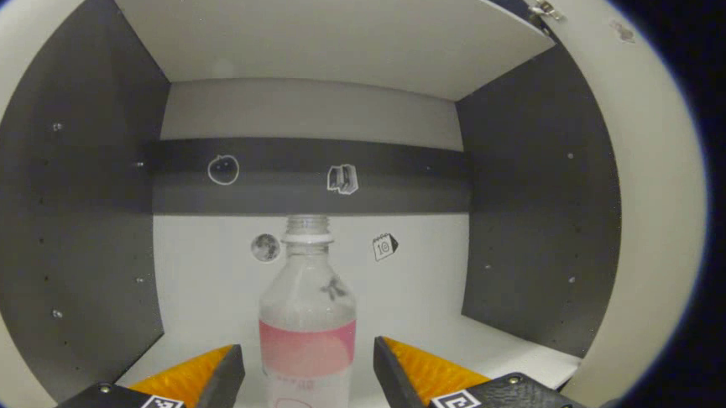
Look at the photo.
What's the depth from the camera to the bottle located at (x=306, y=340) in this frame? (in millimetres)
131 millimetres

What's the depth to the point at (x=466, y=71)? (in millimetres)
358 millimetres

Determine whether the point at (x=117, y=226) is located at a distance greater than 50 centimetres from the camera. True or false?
false

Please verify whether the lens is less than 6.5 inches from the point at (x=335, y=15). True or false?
false

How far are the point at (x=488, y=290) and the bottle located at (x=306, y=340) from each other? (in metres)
0.364 metres

